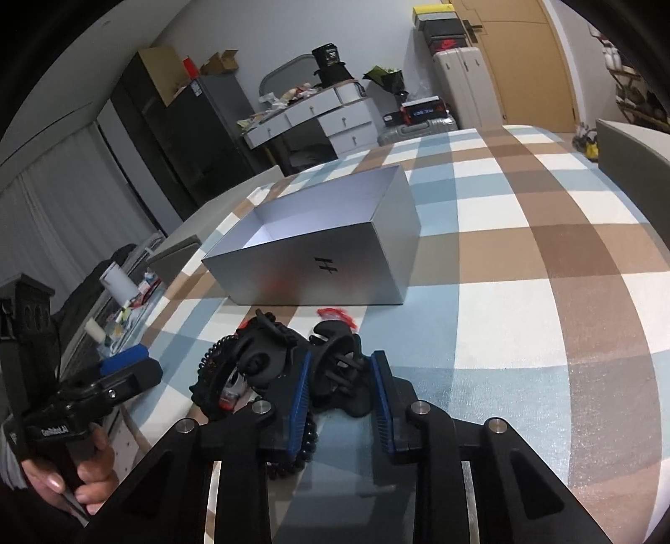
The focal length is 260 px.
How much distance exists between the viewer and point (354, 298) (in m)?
0.18

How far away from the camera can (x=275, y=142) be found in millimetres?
1955

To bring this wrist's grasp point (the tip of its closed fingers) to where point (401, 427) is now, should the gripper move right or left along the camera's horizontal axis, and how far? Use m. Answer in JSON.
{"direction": "right", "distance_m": 0.017}

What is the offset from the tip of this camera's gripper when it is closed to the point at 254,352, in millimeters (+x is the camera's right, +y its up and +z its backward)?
(-54, -1, -18)

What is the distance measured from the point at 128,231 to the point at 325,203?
11.245 ft

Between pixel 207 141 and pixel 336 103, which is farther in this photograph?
pixel 207 141

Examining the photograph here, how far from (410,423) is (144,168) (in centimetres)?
327.6

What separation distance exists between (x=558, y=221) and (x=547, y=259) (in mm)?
55

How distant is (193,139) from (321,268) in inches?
93.19

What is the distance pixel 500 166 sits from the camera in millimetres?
256

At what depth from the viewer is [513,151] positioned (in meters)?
0.28

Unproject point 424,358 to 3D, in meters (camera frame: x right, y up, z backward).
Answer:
(0.045, -0.037, -0.132)

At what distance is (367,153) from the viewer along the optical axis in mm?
533

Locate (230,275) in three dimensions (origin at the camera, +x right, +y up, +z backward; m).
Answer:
(-0.101, 0.014, -0.218)

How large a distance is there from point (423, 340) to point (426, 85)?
1.78m

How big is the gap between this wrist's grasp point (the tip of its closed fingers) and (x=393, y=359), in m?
0.03

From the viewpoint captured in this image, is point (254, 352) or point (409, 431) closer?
point (409, 431)

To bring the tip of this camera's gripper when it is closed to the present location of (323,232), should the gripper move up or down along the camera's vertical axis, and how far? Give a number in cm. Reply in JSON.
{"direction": "up", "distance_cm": 7.0}

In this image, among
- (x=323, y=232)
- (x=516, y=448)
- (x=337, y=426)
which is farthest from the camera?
(x=323, y=232)

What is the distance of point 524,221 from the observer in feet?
0.56

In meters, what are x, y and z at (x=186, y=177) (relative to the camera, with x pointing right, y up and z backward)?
(-1.557, 1.132, -2.059)

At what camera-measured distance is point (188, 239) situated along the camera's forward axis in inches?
19.17

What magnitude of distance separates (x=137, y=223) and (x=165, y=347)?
10.857 feet

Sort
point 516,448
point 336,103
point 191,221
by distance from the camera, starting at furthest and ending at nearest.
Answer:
point 336,103 → point 191,221 → point 516,448

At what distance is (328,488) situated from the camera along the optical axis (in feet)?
0.32

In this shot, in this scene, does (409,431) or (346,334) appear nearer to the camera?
(409,431)

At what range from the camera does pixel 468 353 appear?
12.3 cm
